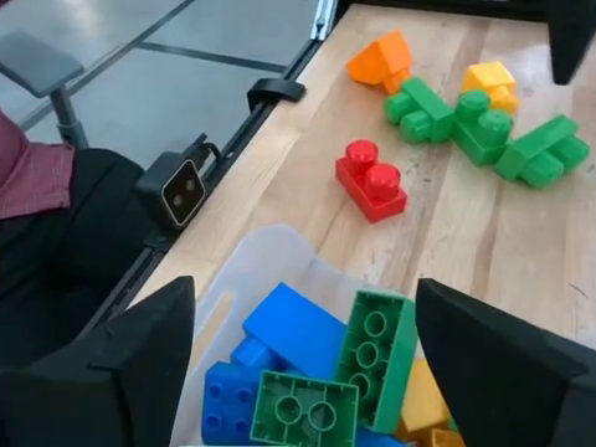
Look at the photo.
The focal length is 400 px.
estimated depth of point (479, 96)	357 mm
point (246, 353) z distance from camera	229 mm
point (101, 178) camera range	631 mm
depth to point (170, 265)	310 mm
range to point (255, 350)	230 mm
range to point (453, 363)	91 mm
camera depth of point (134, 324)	74 mm
